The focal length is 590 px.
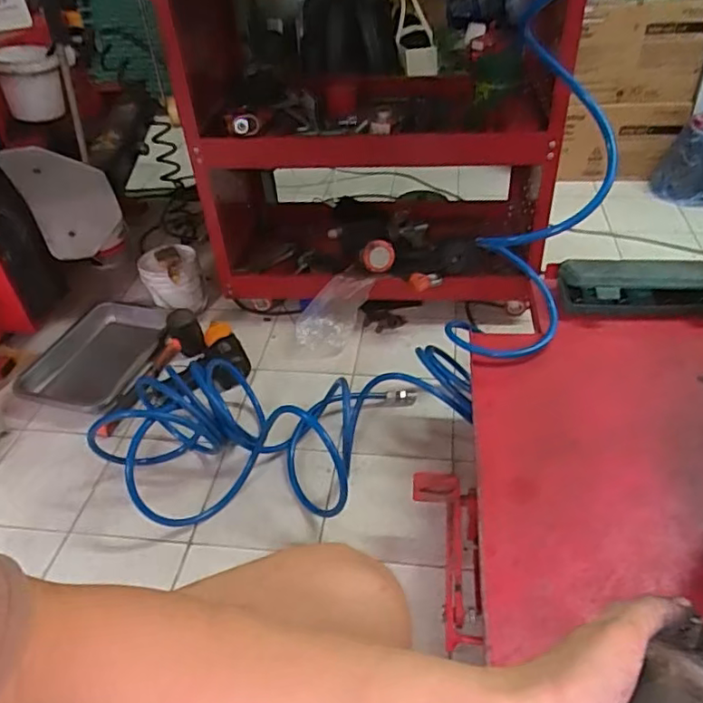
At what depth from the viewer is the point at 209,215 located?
47.35 inches

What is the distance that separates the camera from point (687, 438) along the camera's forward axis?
793mm

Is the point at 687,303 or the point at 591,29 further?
the point at 591,29

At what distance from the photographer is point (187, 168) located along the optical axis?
5.548 ft

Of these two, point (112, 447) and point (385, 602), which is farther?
point (112, 447)

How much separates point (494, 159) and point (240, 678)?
97.9 centimetres

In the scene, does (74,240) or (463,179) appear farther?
(463,179)

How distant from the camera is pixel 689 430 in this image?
804mm

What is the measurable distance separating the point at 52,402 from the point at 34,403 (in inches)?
1.65

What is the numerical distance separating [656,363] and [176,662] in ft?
2.73

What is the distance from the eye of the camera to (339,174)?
1.86 m

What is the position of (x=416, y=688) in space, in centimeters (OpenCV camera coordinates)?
(3.0, 15.7, 27.4)

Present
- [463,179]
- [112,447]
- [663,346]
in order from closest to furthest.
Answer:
[663,346]
[112,447]
[463,179]

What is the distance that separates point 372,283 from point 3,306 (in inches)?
29.18

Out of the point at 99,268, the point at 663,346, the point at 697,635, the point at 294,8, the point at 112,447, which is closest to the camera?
the point at 697,635

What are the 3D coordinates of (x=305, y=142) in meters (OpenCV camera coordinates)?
(-0.081, -0.371, 1.061)

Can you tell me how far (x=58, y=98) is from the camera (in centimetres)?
118.9

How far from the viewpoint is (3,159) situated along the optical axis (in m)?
1.05

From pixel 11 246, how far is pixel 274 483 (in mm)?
683

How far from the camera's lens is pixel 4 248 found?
1135 mm

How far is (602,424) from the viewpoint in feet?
2.66

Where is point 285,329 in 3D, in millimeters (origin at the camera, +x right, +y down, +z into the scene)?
(-144, -48, 1304)

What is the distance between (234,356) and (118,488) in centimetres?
31.1
